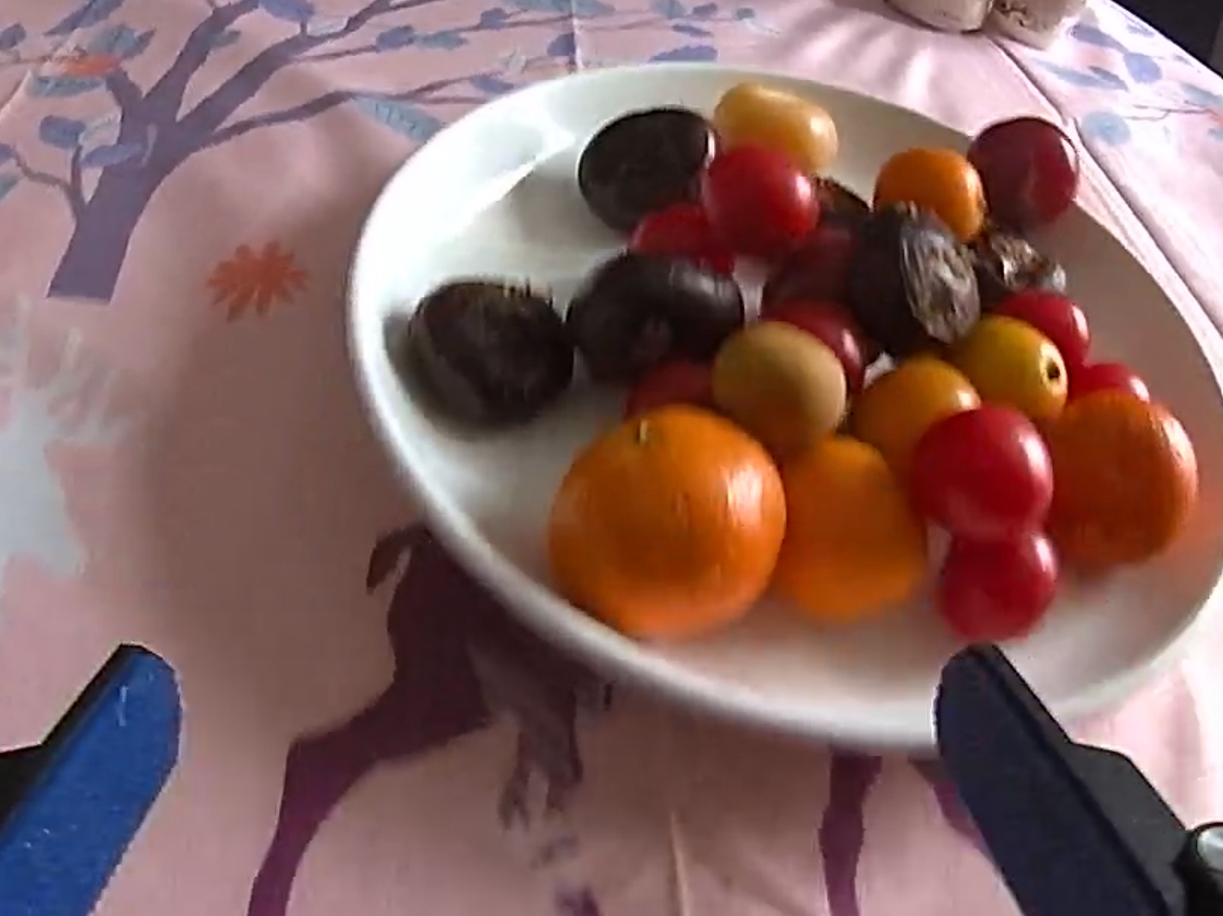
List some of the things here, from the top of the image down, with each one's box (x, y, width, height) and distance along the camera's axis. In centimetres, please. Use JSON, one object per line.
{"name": "red cherry tomato", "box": [702, 145, 118, 115], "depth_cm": 25.5}
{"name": "orange fruit", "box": [873, 148, 114, 92], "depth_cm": 26.6}
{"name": "red cherry tomato", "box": [630, 202, 105, 73], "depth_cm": 26.4}
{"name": "red cherry tomato", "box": [997, 290, 93, 81], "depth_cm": 24.3}
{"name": "red cherry tomato", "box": [762, 299, 105, 98], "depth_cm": 21.8}
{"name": "orange fruit", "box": [850, 355, 128, 128], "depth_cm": 20.4}
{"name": "orange fruit", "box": [1046, 391, 153, 179], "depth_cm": 19.2}
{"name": "red cherry tomato", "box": [909, 404, 145, 136], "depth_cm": 17.3}
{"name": "orange fruit", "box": [548, 406, 239, 234], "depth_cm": 16.6}
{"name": "orange fruit", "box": [772, 436, 157, 187], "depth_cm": 18.4}
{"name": "red cherry tomato", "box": [936, 533, 124, 111], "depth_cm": 18.3}

